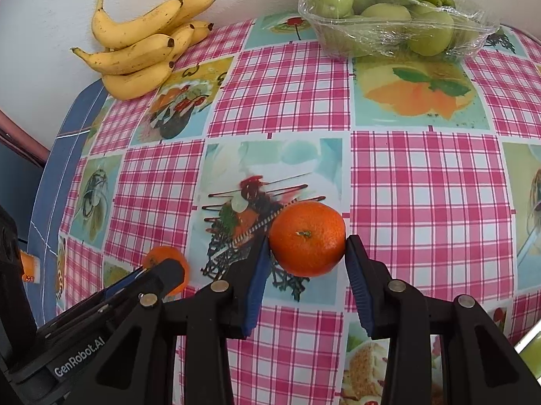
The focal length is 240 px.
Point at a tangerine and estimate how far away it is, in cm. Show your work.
Pixel: (307, 235)
Edge pixels: (268, 239), (345, 239)
Size in pixels = 345 - 268 = 77 px
Real size: about 3.7 cm
Depth = focal length * real size / size in pixels = 240 * 3.7 / 77 = 11.5 cm
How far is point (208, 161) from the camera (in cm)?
19.1
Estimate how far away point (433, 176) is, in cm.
14.8
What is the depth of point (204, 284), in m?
0.154
